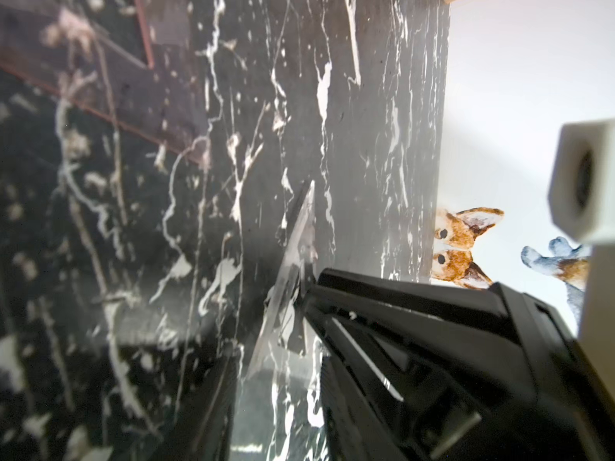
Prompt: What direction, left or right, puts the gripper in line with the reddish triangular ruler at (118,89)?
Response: Left

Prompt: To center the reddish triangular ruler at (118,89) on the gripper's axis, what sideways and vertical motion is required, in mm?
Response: Left 38 mm; up 87 mm

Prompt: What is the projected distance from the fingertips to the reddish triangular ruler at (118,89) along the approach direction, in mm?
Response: 6 mm

